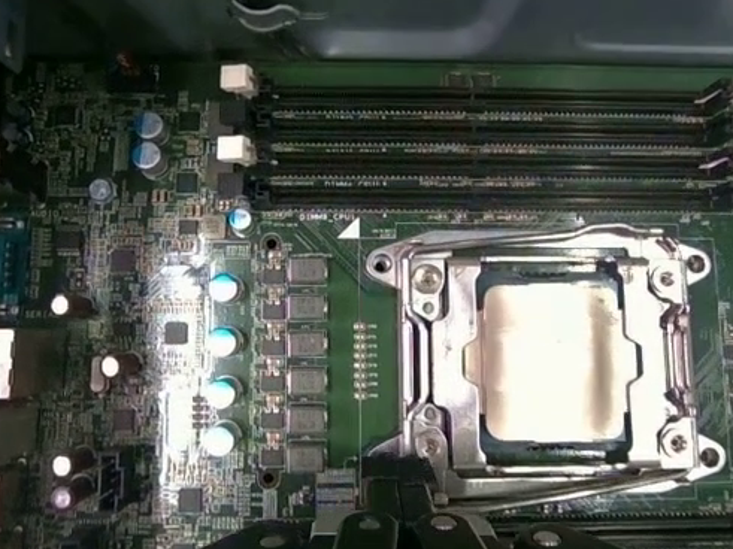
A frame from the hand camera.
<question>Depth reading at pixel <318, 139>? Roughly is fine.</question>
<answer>The depth is 0.18 m.</answer>
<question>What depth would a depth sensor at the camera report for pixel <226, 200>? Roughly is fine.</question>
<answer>Close to 0.16 m.</answer>
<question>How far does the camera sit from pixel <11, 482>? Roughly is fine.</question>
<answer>I'd estimate 0.16 m.</answer>
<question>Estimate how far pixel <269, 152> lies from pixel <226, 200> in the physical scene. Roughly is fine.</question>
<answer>The distance is about 0.02 m.</answer>
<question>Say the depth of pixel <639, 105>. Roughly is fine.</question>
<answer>Somewhere near 0.18 m.</answer>
